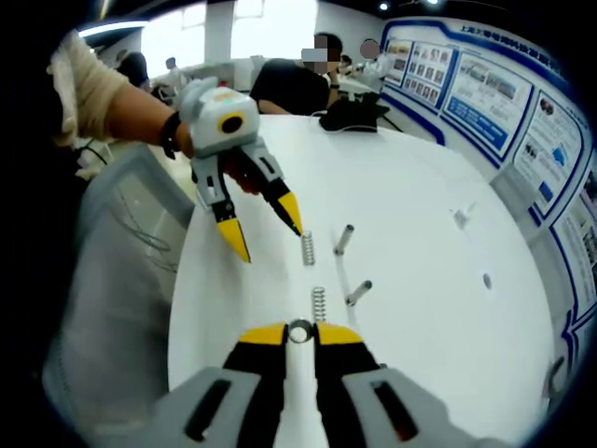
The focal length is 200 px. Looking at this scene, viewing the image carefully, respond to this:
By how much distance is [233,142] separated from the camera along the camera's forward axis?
7.60 inches

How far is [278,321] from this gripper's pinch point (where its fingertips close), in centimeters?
10.9

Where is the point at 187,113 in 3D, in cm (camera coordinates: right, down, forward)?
(-11.0, -11.4, 14.2)

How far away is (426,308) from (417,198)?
274 mm

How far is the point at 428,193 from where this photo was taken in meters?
0.434

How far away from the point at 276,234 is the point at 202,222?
127mm

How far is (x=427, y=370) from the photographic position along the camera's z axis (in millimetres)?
182

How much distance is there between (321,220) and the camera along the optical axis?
0.328 meters

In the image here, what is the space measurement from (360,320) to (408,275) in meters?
0.115

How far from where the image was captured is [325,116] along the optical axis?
1.812ft

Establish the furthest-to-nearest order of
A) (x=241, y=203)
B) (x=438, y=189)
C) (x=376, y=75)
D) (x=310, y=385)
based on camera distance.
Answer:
(x=376, y=75), (x=438, y=189), (x=241, y=203), (x=310, y=385)

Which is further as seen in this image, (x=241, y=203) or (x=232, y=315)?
(x=241, y=203)

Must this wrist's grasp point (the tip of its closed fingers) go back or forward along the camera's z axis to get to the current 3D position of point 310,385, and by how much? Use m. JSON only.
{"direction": "forward", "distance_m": 0.047}

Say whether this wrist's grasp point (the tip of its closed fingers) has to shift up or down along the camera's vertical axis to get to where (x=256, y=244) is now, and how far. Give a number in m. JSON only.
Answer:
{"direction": "up", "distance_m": 0.043}

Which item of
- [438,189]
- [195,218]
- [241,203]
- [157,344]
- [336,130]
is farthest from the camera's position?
[336,130]

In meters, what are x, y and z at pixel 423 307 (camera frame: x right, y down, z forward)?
(0.188, 0.118, 0.244)

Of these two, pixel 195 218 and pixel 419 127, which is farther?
pixel 419 127

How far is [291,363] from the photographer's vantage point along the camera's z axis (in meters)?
0.189

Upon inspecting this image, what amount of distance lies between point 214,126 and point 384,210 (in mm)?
330

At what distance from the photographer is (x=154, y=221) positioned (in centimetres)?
124.6

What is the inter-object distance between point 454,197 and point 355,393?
0.623 metres

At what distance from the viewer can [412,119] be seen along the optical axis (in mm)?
2430

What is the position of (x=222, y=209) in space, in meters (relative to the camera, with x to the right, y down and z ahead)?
(-0.080, -0.022, 0.187)

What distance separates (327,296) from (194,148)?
0.780 feet

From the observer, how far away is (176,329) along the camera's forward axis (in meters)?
0.188

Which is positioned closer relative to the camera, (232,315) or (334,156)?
(232,315)

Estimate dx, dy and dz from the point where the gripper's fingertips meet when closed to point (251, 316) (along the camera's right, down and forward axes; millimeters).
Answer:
(-65, 43, 93)
